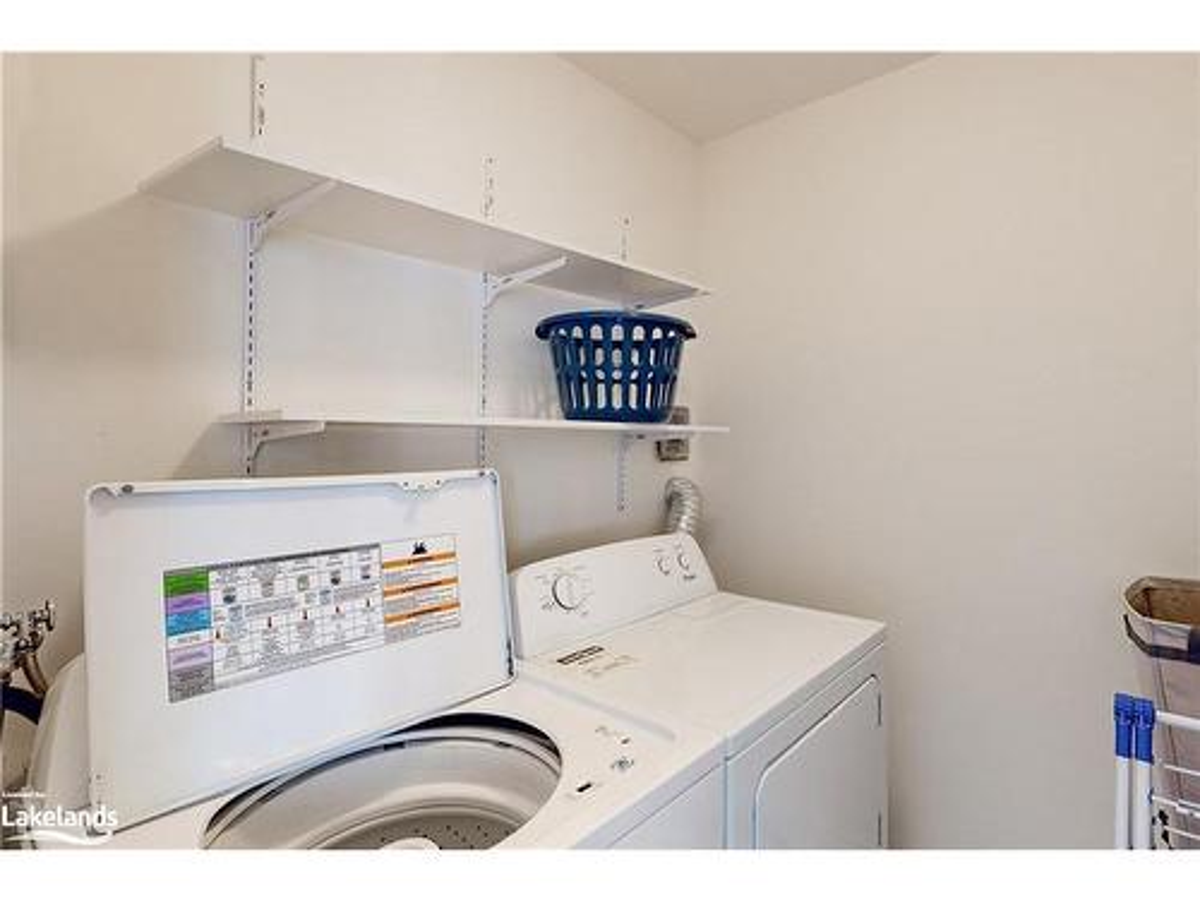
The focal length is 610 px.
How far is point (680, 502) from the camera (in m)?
2.341
